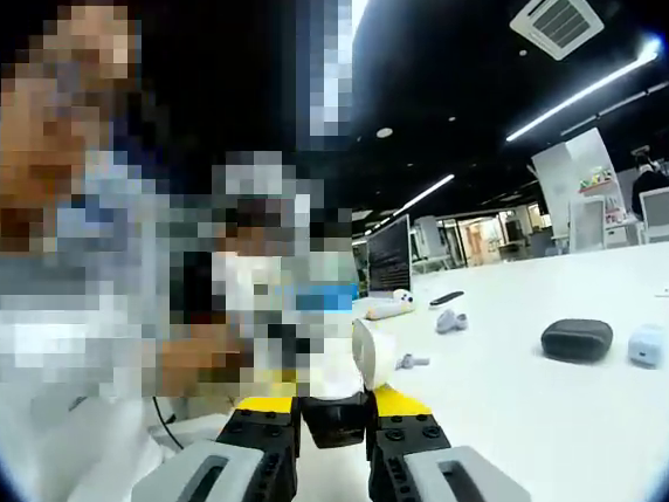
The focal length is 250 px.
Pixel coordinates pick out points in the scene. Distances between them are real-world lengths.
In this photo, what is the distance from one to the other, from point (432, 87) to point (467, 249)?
3.58 metres

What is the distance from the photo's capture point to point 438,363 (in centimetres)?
26.5

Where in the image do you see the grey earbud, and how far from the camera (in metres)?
[412,359], 0.279 metres

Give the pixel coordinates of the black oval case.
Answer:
[577,337]

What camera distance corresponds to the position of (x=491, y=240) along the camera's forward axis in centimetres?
459.4

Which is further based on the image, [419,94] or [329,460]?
[419,94]

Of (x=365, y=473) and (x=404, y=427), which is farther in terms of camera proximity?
(x=365, y=473)

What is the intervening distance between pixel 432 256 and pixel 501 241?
1686mm

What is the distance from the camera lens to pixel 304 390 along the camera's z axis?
0.275ft

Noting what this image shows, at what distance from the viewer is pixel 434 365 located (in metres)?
0.26

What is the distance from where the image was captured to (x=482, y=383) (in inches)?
7.19

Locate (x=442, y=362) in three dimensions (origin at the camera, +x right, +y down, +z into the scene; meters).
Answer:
(0.135, 0.136, 0.264)

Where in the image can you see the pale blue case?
(646, 345)

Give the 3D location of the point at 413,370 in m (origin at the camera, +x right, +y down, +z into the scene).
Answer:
(0.097, 0.145, 0.265)

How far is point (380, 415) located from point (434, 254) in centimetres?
525.7

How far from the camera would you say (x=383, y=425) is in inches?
2.59

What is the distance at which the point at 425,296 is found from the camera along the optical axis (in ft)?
2.46

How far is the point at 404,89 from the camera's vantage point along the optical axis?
221.7cm

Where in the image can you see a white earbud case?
(350, 363)

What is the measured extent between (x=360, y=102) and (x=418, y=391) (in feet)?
9.32

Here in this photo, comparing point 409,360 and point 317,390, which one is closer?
point 317,390
